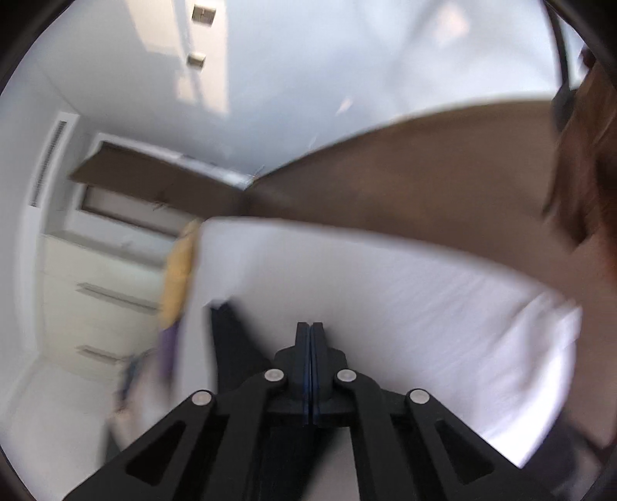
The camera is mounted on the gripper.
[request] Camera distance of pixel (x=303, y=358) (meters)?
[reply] 0.092 meters.
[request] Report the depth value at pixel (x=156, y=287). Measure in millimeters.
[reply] 2216 millimeters.
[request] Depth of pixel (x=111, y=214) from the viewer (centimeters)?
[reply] 215.8 centimeters.
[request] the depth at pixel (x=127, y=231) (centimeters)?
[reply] 223.9 centimeters.
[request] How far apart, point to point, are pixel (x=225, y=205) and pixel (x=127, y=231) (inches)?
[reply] 53.1 inches.
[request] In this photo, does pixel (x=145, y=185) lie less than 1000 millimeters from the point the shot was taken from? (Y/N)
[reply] N.
